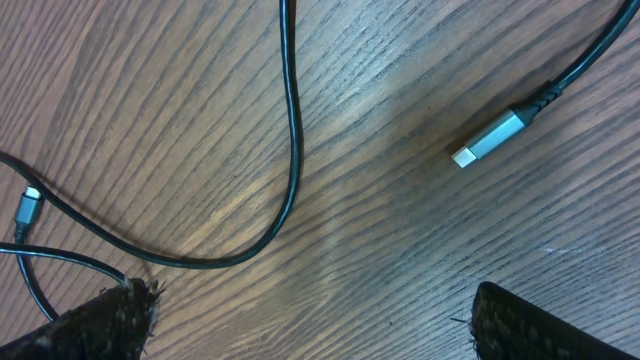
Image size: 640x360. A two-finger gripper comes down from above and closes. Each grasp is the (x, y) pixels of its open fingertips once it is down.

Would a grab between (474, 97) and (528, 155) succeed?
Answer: Yes

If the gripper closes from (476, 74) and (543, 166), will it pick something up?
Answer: Yes

